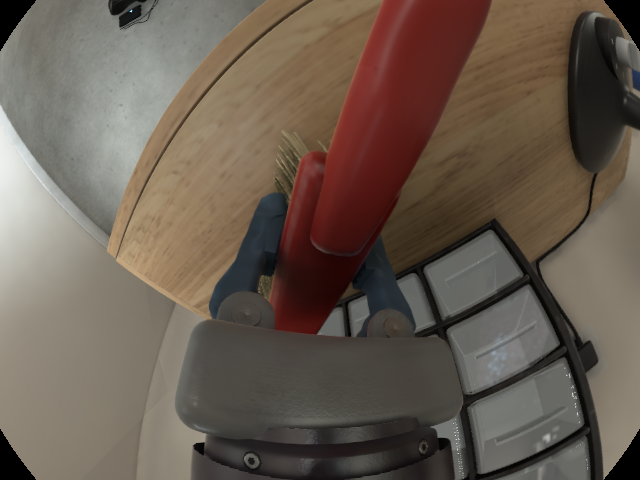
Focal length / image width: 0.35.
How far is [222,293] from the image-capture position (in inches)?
2.63

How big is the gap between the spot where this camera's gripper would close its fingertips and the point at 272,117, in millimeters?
74

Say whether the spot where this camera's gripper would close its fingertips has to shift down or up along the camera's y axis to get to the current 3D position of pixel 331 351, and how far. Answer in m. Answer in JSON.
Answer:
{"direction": "down", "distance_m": 0.036}

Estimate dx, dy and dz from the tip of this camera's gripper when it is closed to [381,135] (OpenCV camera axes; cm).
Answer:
(1.5, -1.2, -7.8)

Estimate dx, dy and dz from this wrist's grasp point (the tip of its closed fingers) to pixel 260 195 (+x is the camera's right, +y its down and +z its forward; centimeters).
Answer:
(-4.5, -2.3, 4.5)

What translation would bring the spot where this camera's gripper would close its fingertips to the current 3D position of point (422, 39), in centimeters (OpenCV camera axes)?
(2.2, -2.9, -9.4)

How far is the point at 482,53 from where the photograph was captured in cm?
8.7

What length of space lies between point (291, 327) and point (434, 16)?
5.69 inches

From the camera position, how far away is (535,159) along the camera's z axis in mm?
136

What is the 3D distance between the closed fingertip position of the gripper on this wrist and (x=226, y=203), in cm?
9.1

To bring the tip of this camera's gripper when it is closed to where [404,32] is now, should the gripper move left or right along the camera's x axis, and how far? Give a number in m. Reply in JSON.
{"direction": "right", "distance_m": 0.018}

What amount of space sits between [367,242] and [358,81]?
5.4cm

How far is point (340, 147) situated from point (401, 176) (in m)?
0.017

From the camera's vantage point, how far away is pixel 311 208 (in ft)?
0.224

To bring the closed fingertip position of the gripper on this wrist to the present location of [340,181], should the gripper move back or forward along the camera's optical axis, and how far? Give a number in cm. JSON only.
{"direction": "back", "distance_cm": 6.7}

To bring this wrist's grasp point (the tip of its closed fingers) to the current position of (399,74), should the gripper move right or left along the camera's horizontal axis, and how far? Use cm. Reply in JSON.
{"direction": "right", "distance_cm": 1.8}

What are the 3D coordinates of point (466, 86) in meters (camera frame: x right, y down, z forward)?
(0.103, -0.108, 0.107)

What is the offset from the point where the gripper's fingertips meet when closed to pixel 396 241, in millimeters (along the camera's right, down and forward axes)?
(74, 13, 81)

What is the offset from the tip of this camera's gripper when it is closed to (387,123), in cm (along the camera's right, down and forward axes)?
(1.6, -1.4, -8.0)

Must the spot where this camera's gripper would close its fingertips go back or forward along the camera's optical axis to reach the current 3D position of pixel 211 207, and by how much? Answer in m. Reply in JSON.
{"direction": "forward", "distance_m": 0.050}
